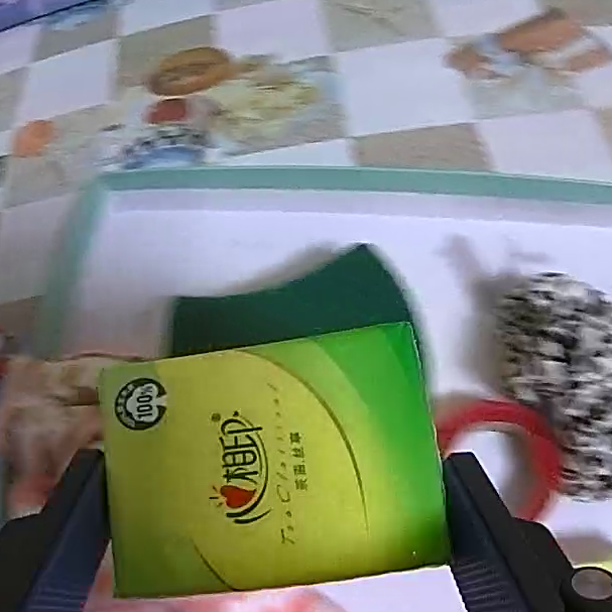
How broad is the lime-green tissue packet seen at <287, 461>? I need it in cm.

About 6.0 cm, judging by the image.

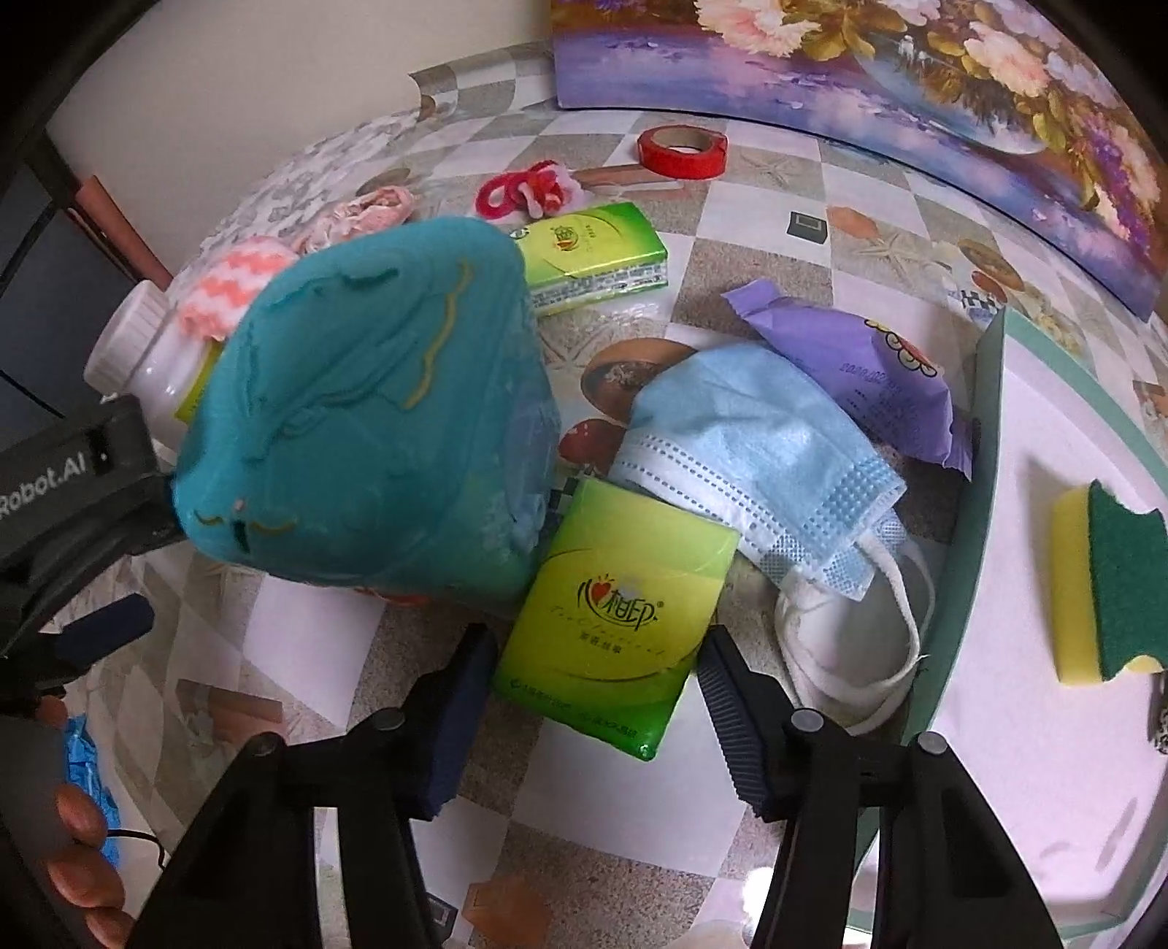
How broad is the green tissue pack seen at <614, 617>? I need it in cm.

About 4.4 cm, judging by the image.

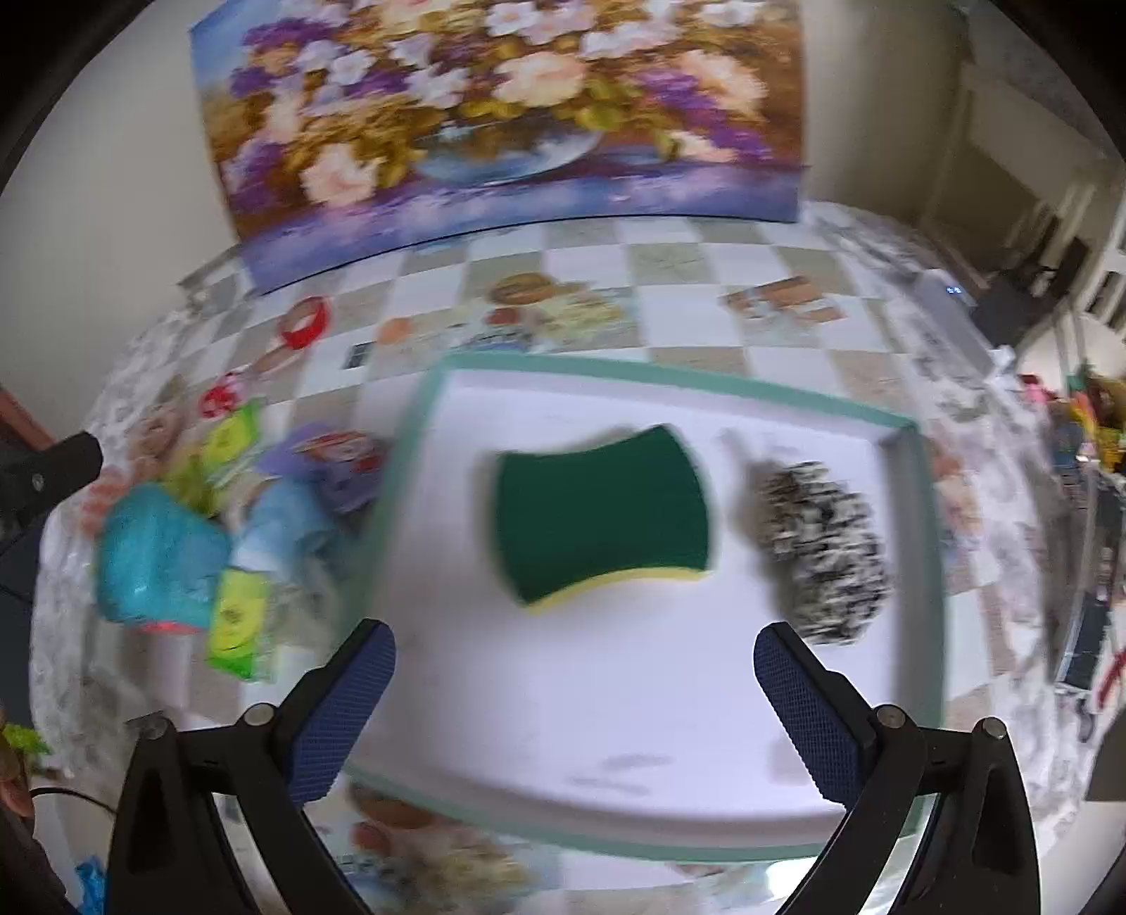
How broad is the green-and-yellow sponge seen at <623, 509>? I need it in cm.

About 6.0 cm, judging by the image.

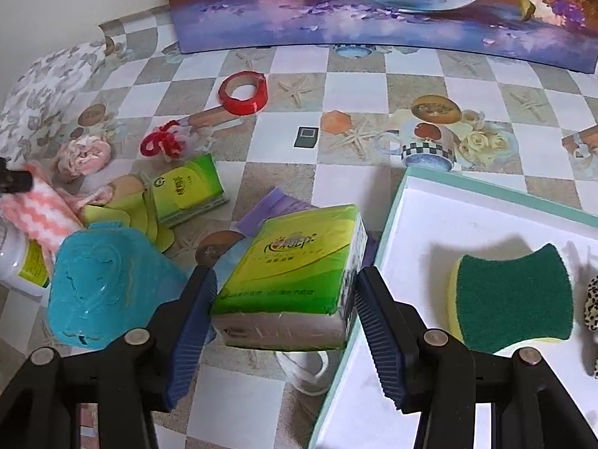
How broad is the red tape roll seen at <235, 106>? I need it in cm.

About 5.2 cm, judging by the image.

